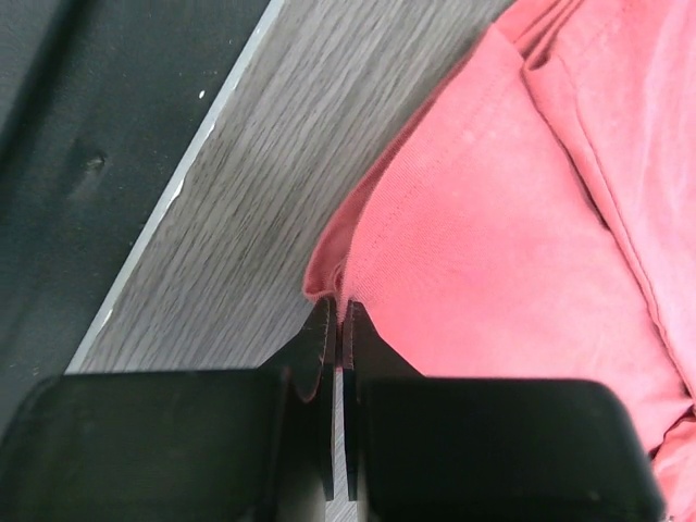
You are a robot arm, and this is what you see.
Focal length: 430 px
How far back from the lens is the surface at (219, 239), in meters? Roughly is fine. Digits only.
0.14
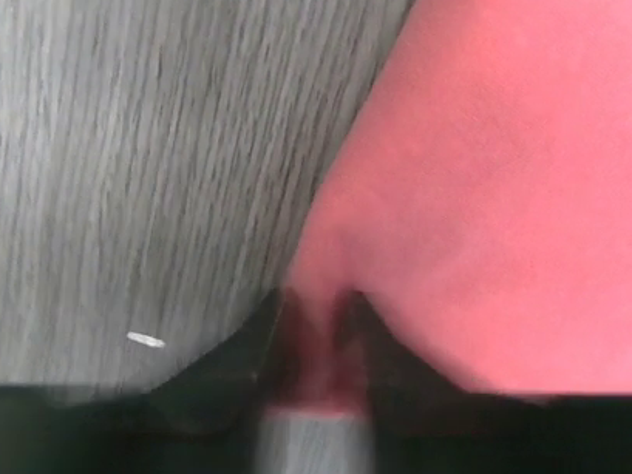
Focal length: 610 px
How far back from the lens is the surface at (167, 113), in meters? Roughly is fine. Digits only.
0.13
